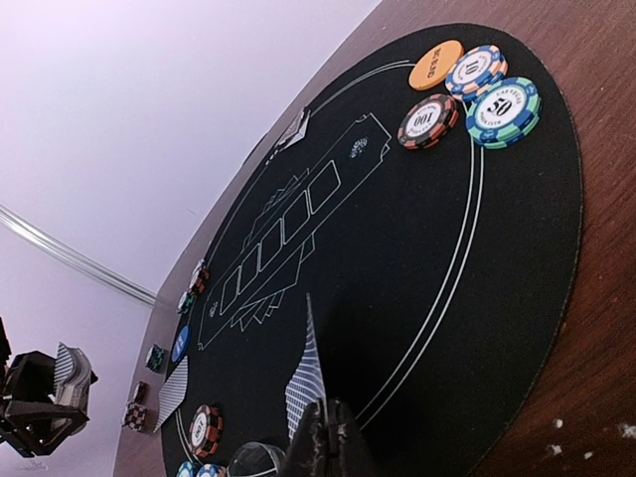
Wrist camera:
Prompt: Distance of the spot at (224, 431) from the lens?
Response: approximately 19.7 cm

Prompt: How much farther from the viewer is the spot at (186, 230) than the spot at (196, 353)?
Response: approximately 40.8 cm

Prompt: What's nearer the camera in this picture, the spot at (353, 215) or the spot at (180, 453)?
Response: the spot at (353, 215)

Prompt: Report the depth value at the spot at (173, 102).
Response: approximately 55.9 cm

